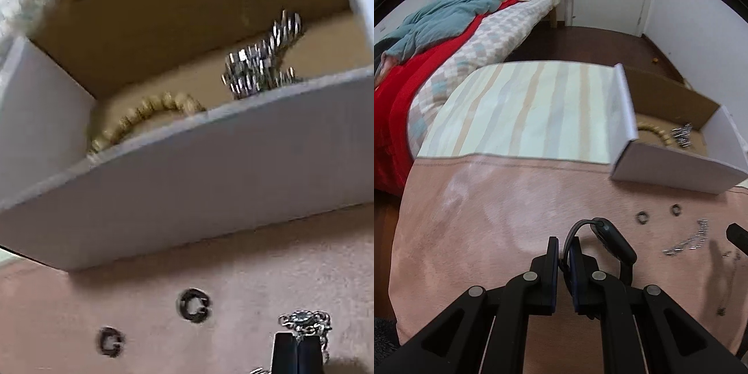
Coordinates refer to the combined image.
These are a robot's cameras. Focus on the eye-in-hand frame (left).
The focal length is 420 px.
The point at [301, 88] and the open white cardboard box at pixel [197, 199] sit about 0.059 m from each other.
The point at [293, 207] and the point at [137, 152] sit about 0.061 m from each other.
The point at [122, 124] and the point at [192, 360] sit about 0.130 m from each other.
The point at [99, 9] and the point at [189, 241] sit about 0.129 m from each other.
